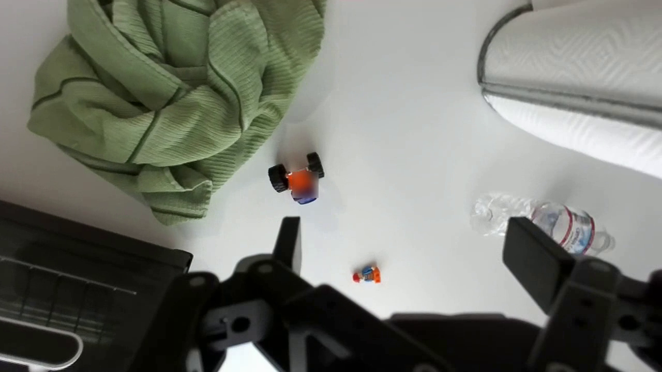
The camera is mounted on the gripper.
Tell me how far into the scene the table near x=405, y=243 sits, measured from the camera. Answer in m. 0.490
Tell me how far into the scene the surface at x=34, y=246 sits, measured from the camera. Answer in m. 0.362
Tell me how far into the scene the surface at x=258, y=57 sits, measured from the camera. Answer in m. 0.357
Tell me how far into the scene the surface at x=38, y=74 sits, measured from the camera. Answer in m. 0.349
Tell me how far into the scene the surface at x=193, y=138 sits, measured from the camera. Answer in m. 0.364
